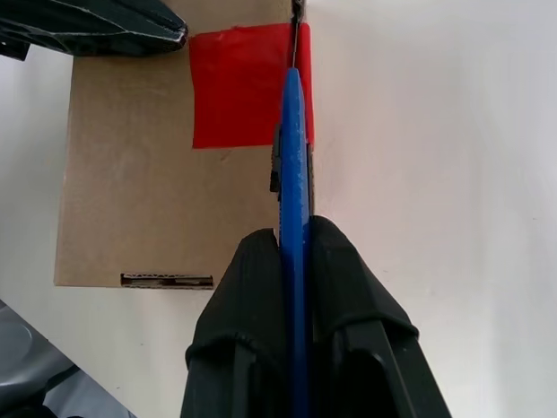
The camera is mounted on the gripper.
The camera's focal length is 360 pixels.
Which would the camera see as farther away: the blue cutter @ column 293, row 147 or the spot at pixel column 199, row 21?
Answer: The spot at pixel column 199, row 21
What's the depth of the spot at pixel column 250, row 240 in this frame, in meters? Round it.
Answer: Approx. 0.08 m
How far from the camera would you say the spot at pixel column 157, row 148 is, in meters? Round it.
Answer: Approx. 0.12 m
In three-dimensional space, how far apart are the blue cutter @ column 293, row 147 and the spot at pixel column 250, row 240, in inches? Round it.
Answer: Approx. 1 in
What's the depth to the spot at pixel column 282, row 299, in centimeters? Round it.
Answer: Approx. 6 cm
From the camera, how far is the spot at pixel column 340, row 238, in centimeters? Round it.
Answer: Approx. 8 cm
